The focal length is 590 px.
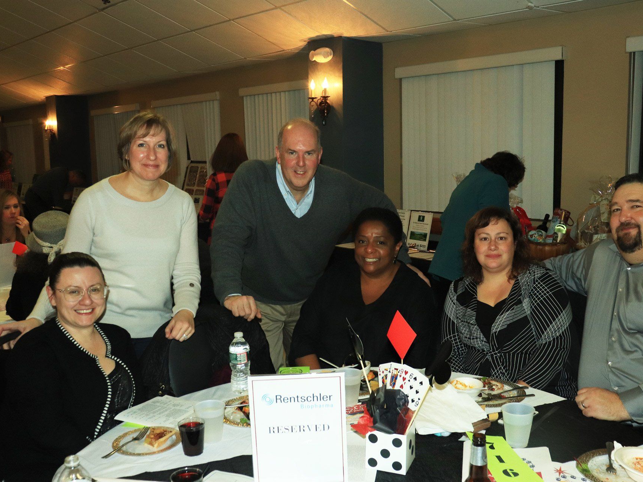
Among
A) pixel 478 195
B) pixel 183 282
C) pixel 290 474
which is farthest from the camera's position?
pixel 478 195

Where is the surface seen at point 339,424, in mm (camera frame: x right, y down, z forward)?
(40, 407, 1306)

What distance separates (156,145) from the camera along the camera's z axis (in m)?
2.31

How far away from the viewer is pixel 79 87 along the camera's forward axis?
1055 centimetres

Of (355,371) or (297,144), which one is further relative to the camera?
(297,144)

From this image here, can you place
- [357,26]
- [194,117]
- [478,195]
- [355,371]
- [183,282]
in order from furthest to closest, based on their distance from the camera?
[194,117] > [357,26] > [478,195] > [183,282] > [355,371]

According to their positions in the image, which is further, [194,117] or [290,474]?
[194,117]

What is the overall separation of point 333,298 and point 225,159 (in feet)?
9.79

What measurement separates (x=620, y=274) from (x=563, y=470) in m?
1.13

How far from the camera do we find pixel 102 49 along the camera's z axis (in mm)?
8122

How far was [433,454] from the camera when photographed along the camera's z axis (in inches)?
58.4

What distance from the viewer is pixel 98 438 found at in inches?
64.2

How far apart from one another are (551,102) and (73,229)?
3987 millimetres

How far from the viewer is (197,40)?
697cm

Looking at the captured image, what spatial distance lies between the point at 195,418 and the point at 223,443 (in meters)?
0.11

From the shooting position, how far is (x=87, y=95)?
11.3 metres

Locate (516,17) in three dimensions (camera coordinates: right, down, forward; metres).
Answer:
(1.60, -1.83, 4.81)

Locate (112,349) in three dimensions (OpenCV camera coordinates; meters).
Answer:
(-0.70, 0.37, 2.00)

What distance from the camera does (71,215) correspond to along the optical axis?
226 centimetres

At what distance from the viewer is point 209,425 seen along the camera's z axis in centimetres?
158

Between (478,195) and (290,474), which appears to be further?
(478,195)

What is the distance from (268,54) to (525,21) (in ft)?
10.1

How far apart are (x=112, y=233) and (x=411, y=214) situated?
3586 millimetres
